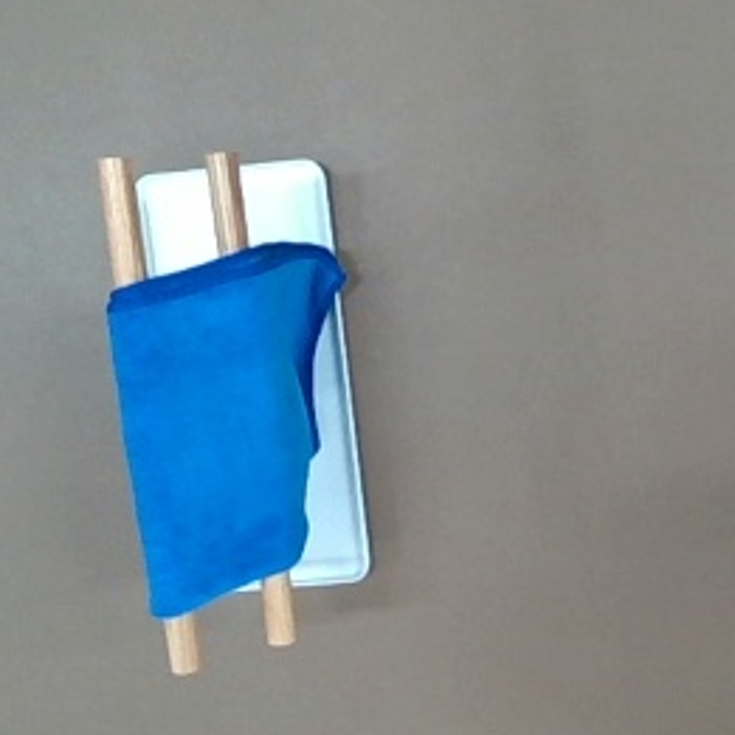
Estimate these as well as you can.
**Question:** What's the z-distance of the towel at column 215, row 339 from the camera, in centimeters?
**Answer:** 49.6 centimeters.

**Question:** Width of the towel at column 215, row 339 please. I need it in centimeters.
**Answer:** 9.1 centimeters.

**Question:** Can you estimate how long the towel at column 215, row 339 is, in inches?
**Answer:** 6.0 inches.

